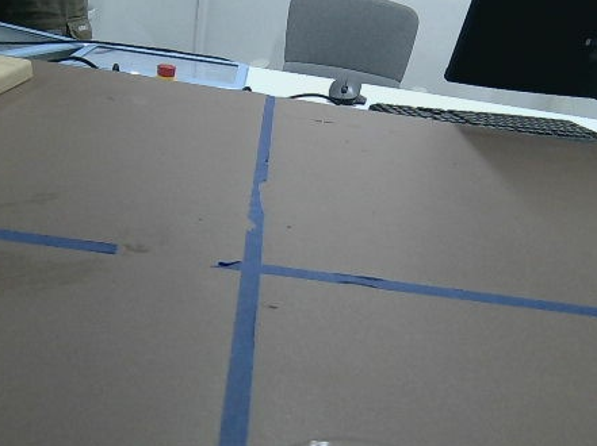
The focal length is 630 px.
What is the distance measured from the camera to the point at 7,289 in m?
0.280

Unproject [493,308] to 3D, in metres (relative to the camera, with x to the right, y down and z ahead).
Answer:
(0.105, 0.046, 0.339)

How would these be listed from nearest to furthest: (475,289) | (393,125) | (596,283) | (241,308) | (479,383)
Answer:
(479,383) → (241,308) → (475,289) → (596,283) → (393,125)

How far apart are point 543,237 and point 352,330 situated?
21.4cm

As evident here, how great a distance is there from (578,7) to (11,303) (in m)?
0.724

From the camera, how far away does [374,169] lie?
0.520m

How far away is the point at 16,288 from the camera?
282 mm

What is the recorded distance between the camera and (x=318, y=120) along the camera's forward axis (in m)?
0.636

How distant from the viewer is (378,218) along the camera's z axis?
0.427 m

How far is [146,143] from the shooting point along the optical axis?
1.602 ft

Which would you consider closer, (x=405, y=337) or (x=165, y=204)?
(x=405, y=337)

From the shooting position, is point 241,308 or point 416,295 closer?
point 241,308

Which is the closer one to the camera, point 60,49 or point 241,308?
point 241,308

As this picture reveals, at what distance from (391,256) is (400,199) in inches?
3.89

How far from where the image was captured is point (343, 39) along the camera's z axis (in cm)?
212.5

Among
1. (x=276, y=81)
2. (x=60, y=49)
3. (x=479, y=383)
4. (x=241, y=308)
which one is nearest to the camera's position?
(x=479, y=383)

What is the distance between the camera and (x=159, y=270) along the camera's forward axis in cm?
31.6

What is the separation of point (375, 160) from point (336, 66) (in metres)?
1.680

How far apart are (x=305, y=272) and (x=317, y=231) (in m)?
0.055

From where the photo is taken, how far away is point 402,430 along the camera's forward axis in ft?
0.782

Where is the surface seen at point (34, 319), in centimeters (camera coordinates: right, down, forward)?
(-11.2, 4.1, 26.3)

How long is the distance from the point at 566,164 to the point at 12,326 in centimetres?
55.0

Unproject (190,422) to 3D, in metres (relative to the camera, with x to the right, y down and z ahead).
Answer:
(-0.039, 0.072, 0.224)
